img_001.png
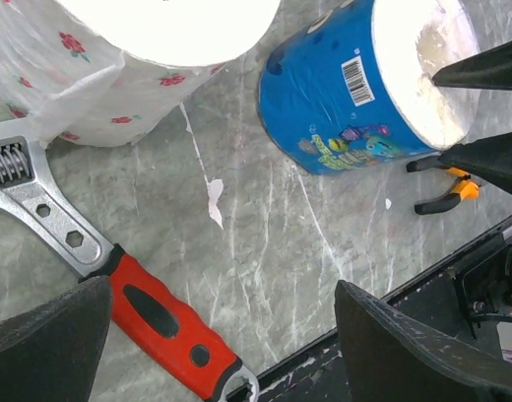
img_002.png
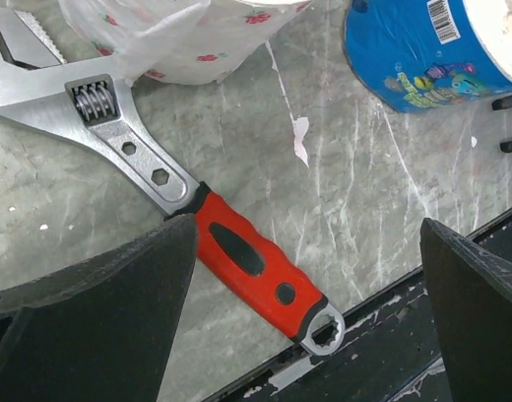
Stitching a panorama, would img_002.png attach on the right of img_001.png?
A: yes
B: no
B

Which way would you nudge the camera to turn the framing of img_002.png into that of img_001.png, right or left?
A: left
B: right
B

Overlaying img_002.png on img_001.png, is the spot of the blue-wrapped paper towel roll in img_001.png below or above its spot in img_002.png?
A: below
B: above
A

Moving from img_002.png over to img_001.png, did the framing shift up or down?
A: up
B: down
A

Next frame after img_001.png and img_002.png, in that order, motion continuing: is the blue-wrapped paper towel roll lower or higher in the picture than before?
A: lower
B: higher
B

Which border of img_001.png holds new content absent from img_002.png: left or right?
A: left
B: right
B

